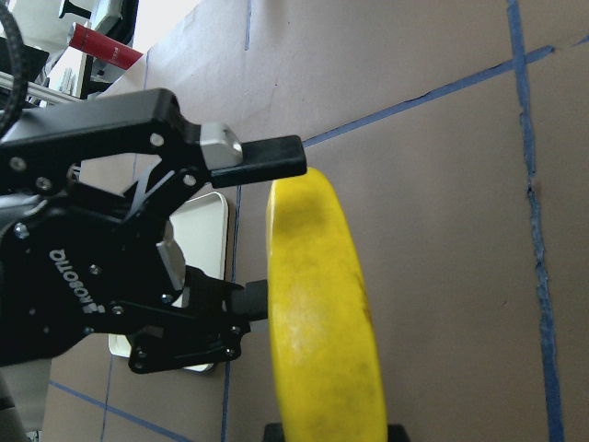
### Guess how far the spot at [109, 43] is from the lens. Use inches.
About 44.5 in from the camera.

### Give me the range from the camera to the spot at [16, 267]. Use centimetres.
That's 18.0 cm.

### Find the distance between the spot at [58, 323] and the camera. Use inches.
The camera is 7.9 in from the spot at [58, 323].

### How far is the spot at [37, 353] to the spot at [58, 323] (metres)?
~0.019 m

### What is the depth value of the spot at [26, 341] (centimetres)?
Its depth is about 19.8 cm.

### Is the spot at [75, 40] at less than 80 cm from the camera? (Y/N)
N

